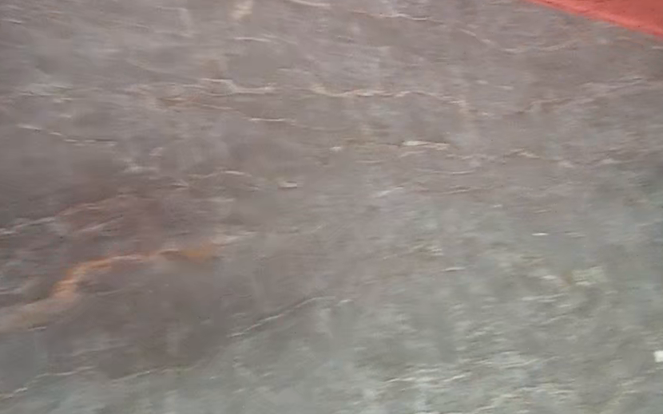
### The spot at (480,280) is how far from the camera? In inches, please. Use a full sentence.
Relative to the camera, the spot at (480,280) sits at a depth of 13.1 inches.

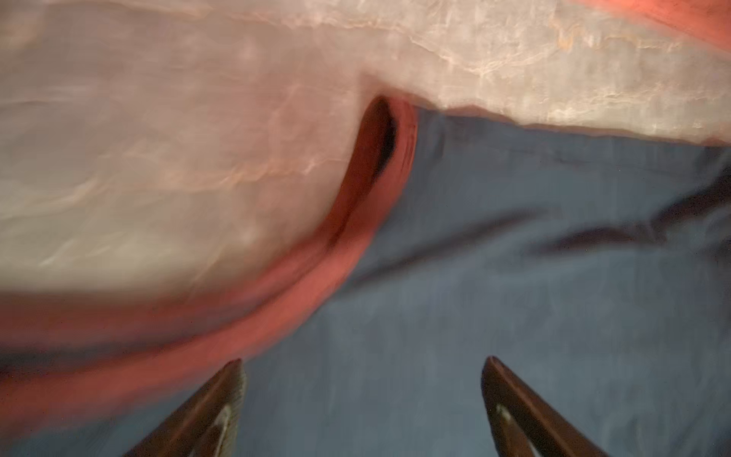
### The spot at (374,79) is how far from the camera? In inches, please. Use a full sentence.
Relative to the camera, the spot at (374,79) sits at a depth of 5.9 inches.

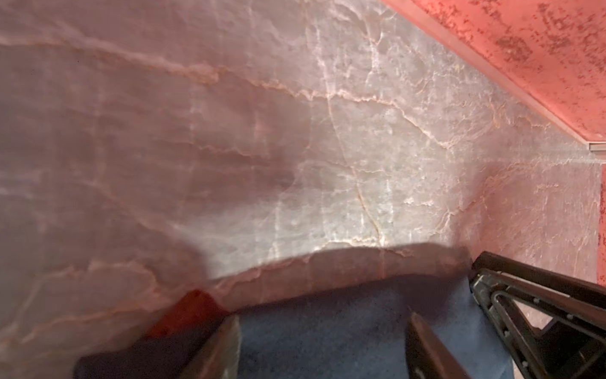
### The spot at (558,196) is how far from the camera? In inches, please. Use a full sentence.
Relative to the camera, the spot at (558,196) sits at a depth of 13.0 inches.

